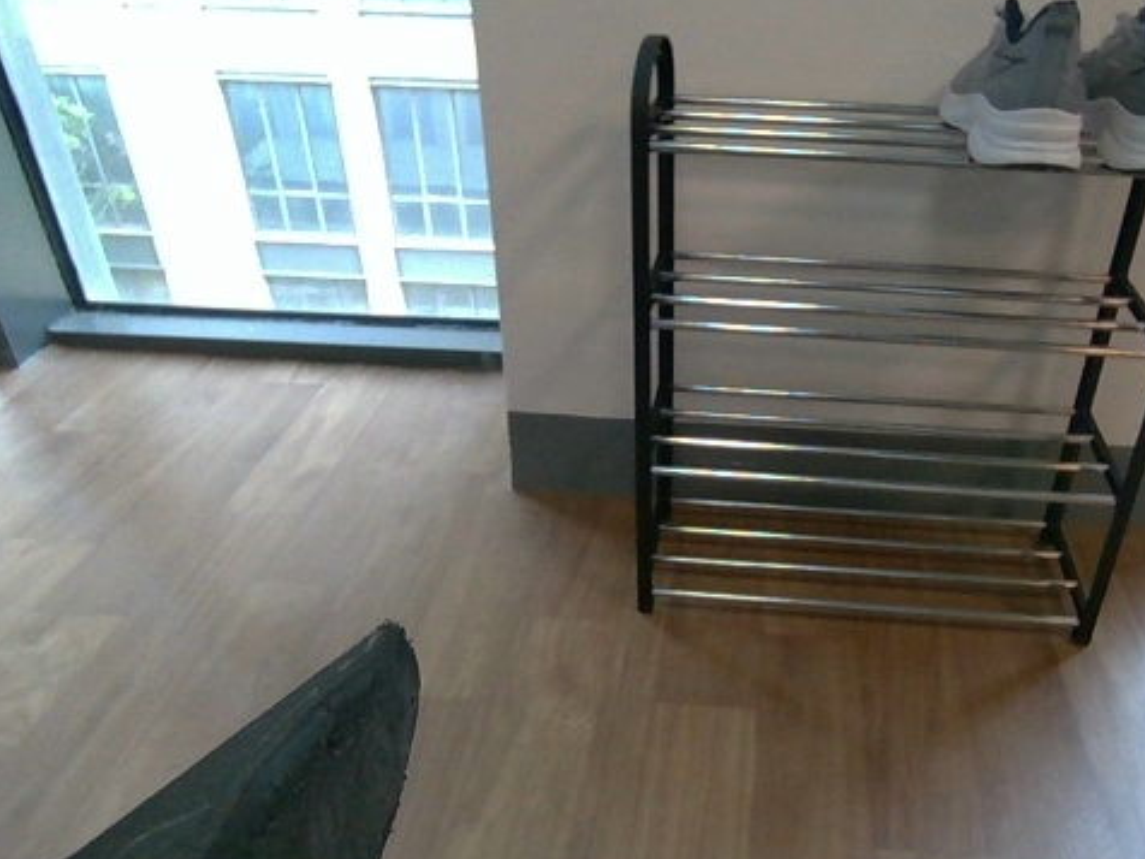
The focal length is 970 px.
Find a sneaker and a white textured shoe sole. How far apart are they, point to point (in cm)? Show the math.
Sneaker: at (1013, 95), depth ≈ 72.9 cm
White textured shoe sole: at (1035, 135), depth ≈ 72.5 cm
Offset across the image ≈ 3.6 cm
Depth offset = 72.9 − 72.5 = 0.4 cm
Total distance = √(offset across the image² + depth offset²) = √(3.6² + 0.4²) = 3.6 cm
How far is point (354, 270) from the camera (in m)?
1.649
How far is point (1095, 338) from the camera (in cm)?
106.0
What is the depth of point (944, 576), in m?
1.025
